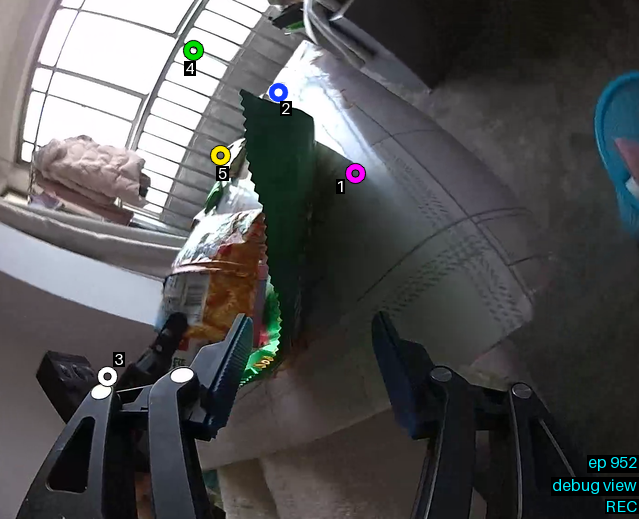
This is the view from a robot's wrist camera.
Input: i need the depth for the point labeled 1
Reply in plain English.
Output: Somewhere near 7.3 in.
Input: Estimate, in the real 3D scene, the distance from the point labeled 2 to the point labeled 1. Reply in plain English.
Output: It's about 14.5 in.
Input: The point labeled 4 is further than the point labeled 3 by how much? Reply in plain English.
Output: 12.5 in, approximately.
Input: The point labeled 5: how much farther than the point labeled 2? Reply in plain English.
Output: Depth difference is 63.7 in.
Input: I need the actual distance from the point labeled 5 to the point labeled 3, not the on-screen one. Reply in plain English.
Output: My estimate is 70.3 in.
